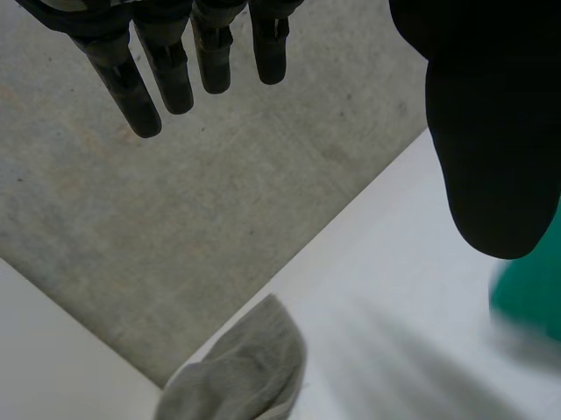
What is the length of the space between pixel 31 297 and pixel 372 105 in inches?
29.57

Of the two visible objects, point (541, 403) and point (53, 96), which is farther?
point (53, 96)

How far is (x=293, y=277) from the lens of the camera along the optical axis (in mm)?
644

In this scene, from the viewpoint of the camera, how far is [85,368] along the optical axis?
57.9 cm

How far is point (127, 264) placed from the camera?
672 millimetres

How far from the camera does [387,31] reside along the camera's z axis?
719 mm

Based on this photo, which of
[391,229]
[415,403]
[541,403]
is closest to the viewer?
[541,403]

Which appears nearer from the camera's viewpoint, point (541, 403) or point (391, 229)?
point (541, 403)

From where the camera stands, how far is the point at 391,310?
0.37m

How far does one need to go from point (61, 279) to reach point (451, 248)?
0.67m

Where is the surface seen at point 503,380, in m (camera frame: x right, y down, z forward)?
(0.153, 0.116, 0.235)

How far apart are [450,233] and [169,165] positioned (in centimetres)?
50.5

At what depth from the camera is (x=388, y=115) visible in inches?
29.16

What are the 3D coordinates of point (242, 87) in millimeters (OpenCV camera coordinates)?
(-77, -247, 676)

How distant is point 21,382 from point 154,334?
250mm

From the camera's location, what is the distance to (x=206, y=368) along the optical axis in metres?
0.46

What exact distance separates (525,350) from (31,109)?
77.5 centimetres

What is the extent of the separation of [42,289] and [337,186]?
24.20 inches

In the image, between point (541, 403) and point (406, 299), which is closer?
point (541, 403)

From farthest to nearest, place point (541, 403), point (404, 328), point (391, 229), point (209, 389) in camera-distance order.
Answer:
1. point (391, 229)
2. point (209, 389)
3. point (404, 328)
4. point (541, 403)

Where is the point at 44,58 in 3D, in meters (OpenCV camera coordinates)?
(-0.421, -0.275, 0.605)

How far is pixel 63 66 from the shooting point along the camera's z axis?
2.007ft

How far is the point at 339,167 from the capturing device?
733 millimetres
